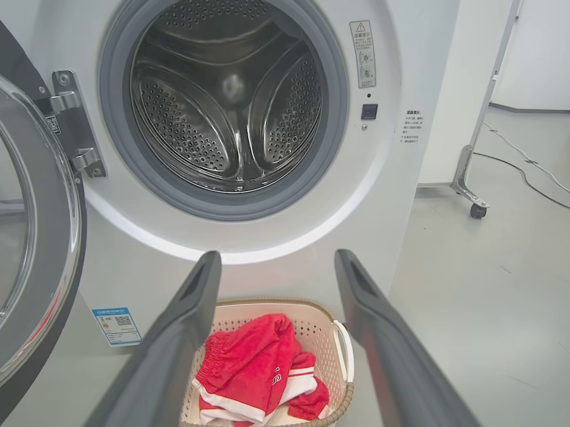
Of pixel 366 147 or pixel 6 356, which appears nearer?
pixel 6 356

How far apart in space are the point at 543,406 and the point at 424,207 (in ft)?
2.52

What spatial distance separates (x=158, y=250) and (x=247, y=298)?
0.629 ft

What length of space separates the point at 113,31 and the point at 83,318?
1.700 feet

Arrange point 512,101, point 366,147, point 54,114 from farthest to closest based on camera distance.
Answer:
point 512,101 → point 366,147 → point 54,114

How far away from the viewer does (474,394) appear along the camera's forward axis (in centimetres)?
58.0

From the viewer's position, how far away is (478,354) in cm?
68.1

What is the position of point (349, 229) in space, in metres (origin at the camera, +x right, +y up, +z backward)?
(0.113, -0.029, -0.515)

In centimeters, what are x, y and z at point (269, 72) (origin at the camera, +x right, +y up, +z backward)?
(-3.6, 32.3, -67.8)

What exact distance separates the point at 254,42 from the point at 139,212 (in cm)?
43.8

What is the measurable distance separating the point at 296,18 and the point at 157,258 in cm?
41.0

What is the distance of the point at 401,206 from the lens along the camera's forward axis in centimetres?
50.2

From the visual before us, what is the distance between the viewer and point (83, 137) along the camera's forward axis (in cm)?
38.4

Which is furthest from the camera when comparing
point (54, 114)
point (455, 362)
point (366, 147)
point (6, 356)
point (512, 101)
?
point (512, 101)

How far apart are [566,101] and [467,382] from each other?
10.546 feet

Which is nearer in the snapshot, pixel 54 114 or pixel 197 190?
pixel 54 114

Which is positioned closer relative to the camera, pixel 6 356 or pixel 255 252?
pixel 6 356

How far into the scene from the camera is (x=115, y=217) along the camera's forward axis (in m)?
0.44

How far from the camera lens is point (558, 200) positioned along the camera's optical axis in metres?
1.29

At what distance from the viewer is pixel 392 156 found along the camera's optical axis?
0.45 meters

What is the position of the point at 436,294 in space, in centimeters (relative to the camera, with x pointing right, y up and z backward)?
(43.5, -23.4, -83.9)

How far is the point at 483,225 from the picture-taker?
44.16 inches

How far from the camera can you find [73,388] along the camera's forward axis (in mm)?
451
